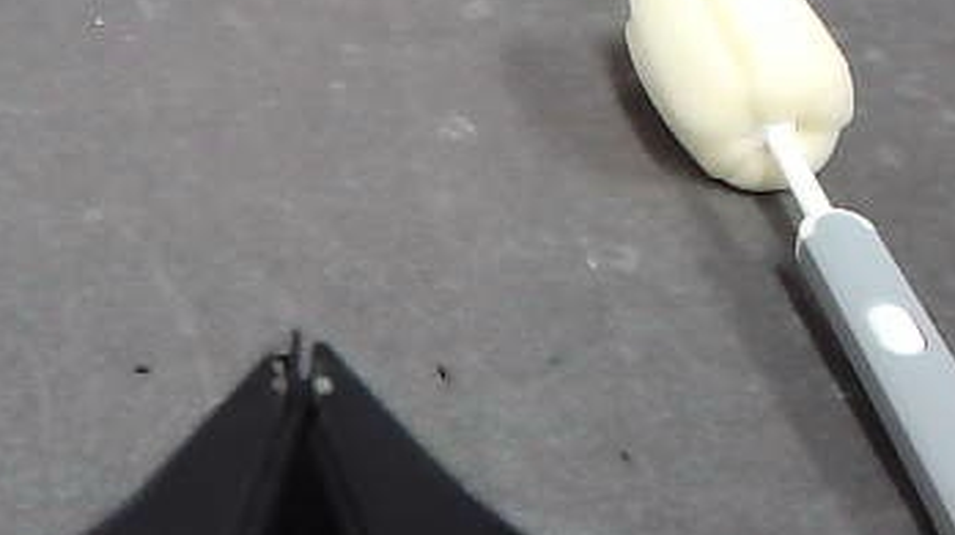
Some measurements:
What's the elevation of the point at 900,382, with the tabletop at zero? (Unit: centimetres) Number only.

1.7

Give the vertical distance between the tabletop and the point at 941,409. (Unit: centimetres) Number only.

1.8

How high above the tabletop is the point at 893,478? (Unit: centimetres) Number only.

0.0

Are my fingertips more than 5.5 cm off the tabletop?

yes

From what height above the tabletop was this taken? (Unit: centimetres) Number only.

21.2

